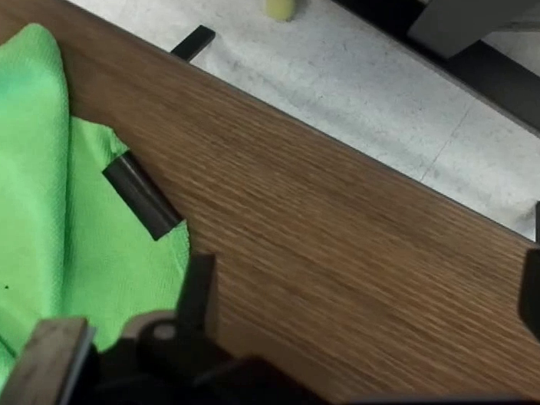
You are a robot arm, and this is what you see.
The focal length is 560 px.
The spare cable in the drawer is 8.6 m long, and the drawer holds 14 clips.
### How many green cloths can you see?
One

### Who's closer to the camera, the spot at (227, 54) or the black strip at (143, 195)?
the black strip at (143, 195)

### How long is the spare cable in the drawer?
The spare cable in the drawer is 8.6 m long.

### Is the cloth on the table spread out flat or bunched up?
Bunched up in folds

### Please report the distance between the lens and the spot at (382, 192). Measure in cm.
approx. 30.7 centimetres

### Need depth of the spot at (132, 22) from the camera. Measure in cm.
approx. 111.1 centimetres

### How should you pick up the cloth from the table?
Pinch a raised fold of the fabric gently and lift it straight up.

### Which is at less depth: the spot at (284, 388) or the spot at (31, 94)?
the spot at (284, 388)

